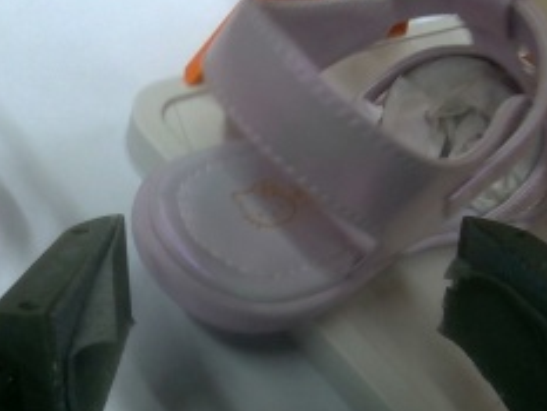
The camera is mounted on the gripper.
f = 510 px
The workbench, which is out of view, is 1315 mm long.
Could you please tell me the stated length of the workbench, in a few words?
1315 mm
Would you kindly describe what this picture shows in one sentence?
A light purple sandal with stitched straps rests on a pale, hard-edged object, with dark gripper jaws on either side and bits of orange behind it.
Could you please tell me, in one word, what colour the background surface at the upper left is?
White
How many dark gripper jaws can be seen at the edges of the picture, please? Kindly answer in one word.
Two
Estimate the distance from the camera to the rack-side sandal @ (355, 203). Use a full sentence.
Relative to the camera, the rack-side sandal @ (355, 203) sits at a depth of 10.8 cm.
